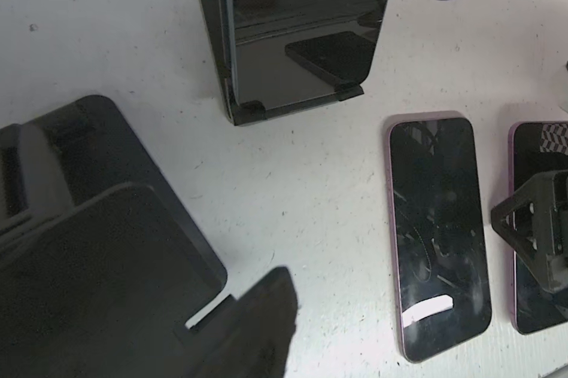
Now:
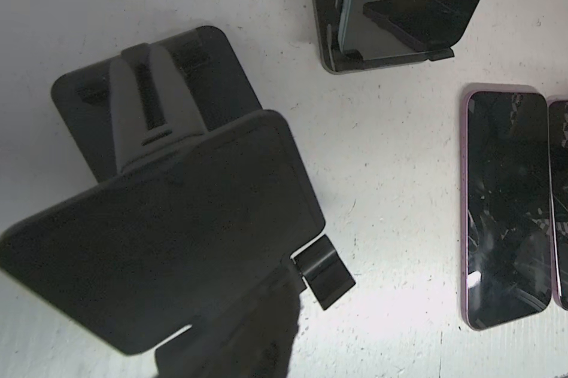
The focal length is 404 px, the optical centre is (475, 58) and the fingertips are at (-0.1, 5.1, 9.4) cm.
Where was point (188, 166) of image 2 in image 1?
[37, 254]
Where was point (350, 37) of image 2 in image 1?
[244, 89]
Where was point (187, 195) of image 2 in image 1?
[41, 284]
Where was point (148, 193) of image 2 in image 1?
out of view
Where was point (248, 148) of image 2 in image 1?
[109, 224]
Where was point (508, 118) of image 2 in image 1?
[427, 147]
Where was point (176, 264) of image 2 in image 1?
[38, 358]
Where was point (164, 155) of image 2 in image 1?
[11, 246]
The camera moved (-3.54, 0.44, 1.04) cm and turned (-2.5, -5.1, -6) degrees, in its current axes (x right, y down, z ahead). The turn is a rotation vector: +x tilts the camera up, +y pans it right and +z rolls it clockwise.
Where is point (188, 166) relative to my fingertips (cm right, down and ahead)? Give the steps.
Same point in image 1: (37, 254)
Lens distortion: small
Without the rotation = (37, 254) rotated by (2.5, 5.1, 6) degrees = (100, 177)
Parallax in x = 100 − 188 = -88 px
Pixels from centre = 100 − 475 = -375 px
Depth = (focal length × move right − pixels from centre × move ahead) ÷ parallax = (404 × (-3.54) − (-375) × 1.04) ÷ (-88) = (-1430.16 − (-390)) ÷ (-88) = -1040.16 ÷ (-88) = 11.8 cm
Right of the camera ≈ -8.5 cm
Down from the camera ≈ 3.0 cm
Offset = (right, down, depth) − fingertips = (-8.5, 3.0, 11.8) − (-0.1, 5.1, 9.4) = (-8.4, -2.1, 2.4) cm
Between the fingers? no
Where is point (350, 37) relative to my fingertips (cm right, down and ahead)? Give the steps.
Same point in image 1: (244, 89)
Lens distortion: small
Without the rotation = (244, 89) rotated by (2.5, 5.1, 6) degrees = (289, 49)
Parallax in x = 289 − 350 = -61 px
Pixels from centre = 289 − 475 = -186 px
Depth = (focal length × move right − pixels from centre × move ahead) ÷ parallax = (404 × (-3.54) − (-186) × 1.04) ÷ (-61) = (-1430.16 − (-193.44)) ÷ (-61) = -1236.72 ÷ (-61) = 20.3 cm
Right of the camera = (x − centre x) × depth ÷ focal length = (350 − 475) × 20.3 ÷ 404 = -6.3 cm
Down from the camera = (y − centre y) × depth ÷ focal length = (37 − 58) × 20.3 ÷ 404 = -1.1 cm
Offset = (right, down, depth) − fingertips = (-6.3, -1.1, 20.3) − (-0.1, 5.1, 9.4) = (-6.2, -6.2, 10.9) cm
Between the fingers? no
